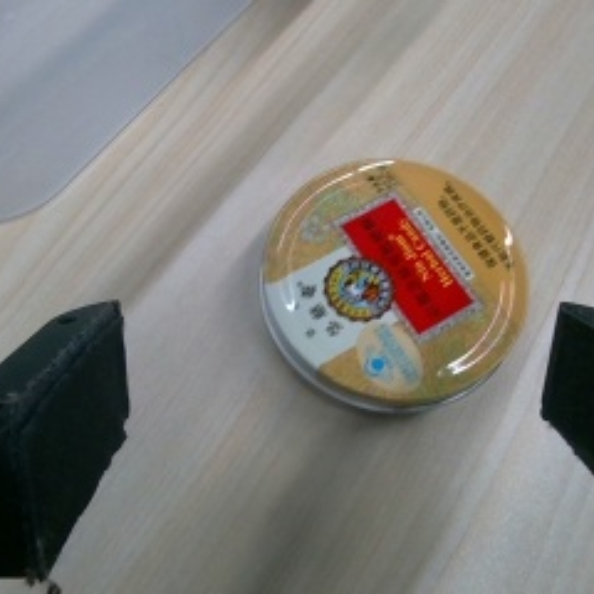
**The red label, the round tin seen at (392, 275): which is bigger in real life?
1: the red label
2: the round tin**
2: the round tin

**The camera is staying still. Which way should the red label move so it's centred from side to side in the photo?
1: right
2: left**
2: left

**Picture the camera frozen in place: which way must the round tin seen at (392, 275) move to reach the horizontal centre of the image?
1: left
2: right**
1: left

